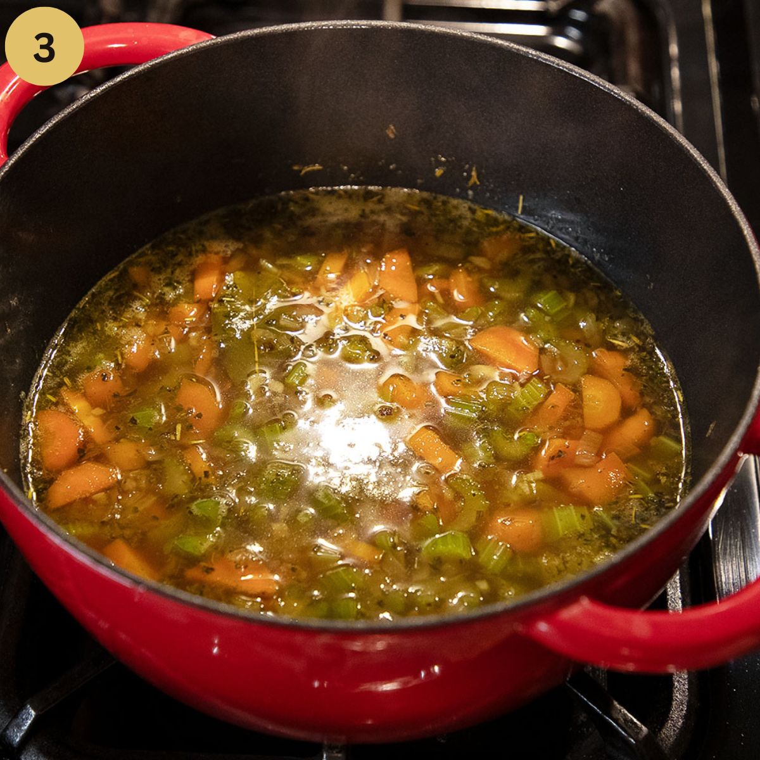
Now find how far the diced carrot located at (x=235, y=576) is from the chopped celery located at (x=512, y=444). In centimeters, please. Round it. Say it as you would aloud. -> eleven centimetres
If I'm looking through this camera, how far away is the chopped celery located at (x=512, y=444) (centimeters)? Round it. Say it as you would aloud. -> forty-nine centimetres
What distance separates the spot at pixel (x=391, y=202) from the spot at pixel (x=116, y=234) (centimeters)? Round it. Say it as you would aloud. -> eleven centimetres
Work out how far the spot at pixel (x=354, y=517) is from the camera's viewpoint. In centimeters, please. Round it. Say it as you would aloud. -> forty-seven centimetres
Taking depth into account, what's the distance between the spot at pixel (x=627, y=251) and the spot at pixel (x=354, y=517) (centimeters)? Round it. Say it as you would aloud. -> sixteen centimetres
